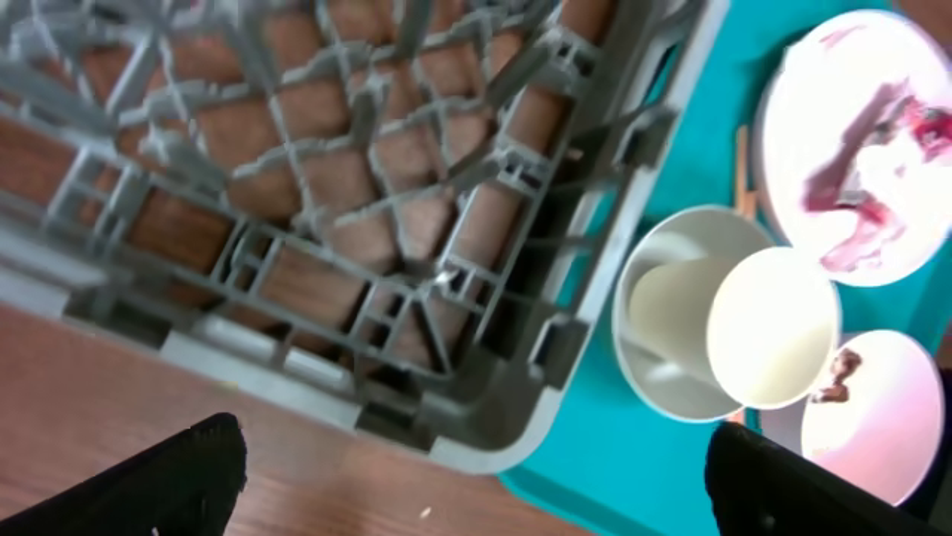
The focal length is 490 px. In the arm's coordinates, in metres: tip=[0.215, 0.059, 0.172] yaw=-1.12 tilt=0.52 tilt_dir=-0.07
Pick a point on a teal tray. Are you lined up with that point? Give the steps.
Teal tray: pixel (640, 462)
Spot straight below the gripper: (389, 329)
Error right in the image ≈ 0.163 m
Error up in the image ≈ -0.095 m
Image right, in the arm's axes = (cos(yaw), sin(yaw)) = (cos(-1.12), sin(-1.12)) = (0.436, -0.900)
Image up, in the arm's axes = (-sin(yaw), cos(yaw)) = (0.900, 0.436)
Move = error right × image right + error up × image up = 0.163 × (0.436, -0.900) + (-0.095) × (0.900, 0.436) = (-0.014, -0.188) m
Goal = tip + move = (0.215, 0.059) + (-0.014, -0.188) = (0.201, -0.129) m
Distance to move = √((-0.014)² + (-0.188)²) = 0.189 m
Lined up (within 0.02 m)? 0.189 ≥ 0.02, so no
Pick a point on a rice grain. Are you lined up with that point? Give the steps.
Rice grain: pixel (427, 512)
Spot straight below the gripper: (389, 329)
Error right in the image ≈ 0.024 m
Error up in the image ≈ -0.111 m
Image right, in the arm's axes = (cos(yaw), sin(yaw)) = (cos(-1.12), sin(-1.12)) = (0.436, -0.900)
Image up, in the arm's axes = (-sin(yaw), cos(yaw)) = (0.900, 0.436)
Move = error right × image right + error up × image up = 0.024 × (0.436, -0.900) + (-0.111) × (0.900, 0.436) = (-0.089, -0.070) m
Goal = tip + move = (0.215, 0.059) + (-0.089, -0.070) = (0.126, -0.011) m
Distance to move = √((-0.089)² + (-0.070)²) = 0.113 m
Lined up (within 0.02 m)? 0.113 ≥ 0.02, so no
